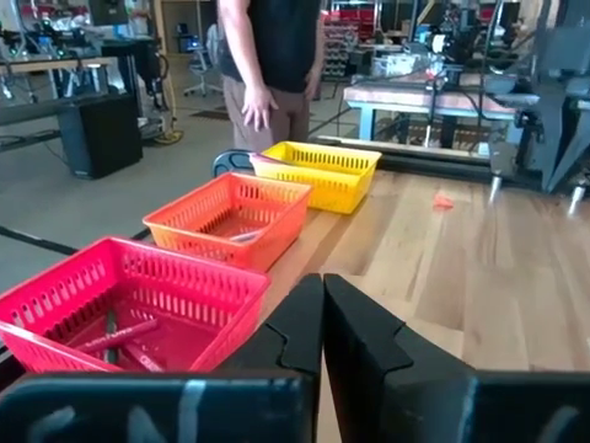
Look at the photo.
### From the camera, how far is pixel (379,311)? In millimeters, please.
~81 mm

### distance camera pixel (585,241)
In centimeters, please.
~45.2 cm

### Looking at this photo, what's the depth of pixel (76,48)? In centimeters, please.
~349.2 cm

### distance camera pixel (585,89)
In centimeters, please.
~39.0 cm

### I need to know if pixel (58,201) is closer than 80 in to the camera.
no

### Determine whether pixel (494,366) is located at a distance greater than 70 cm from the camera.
no

